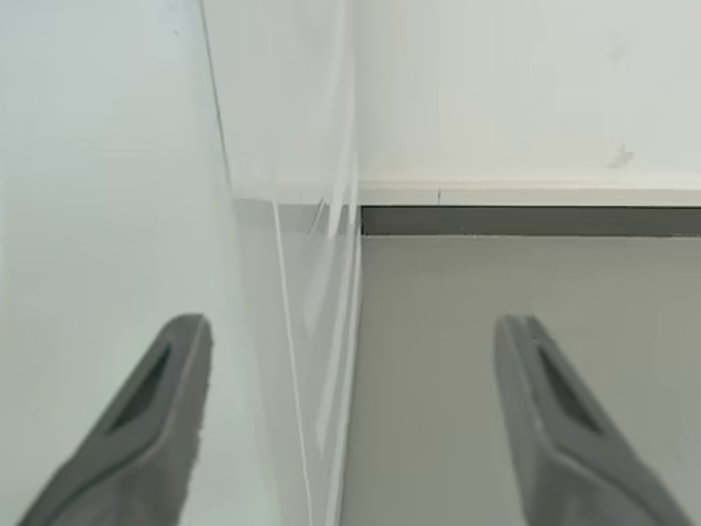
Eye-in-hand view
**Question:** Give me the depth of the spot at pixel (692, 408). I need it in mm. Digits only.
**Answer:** 674

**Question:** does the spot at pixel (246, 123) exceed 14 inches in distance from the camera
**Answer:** No

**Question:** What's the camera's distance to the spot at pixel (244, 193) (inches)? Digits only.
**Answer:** 9

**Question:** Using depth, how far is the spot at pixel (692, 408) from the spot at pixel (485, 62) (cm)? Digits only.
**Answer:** 41

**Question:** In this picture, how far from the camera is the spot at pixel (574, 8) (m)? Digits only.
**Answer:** 0.75

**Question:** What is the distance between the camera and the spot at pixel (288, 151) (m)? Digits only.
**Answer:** 0.31

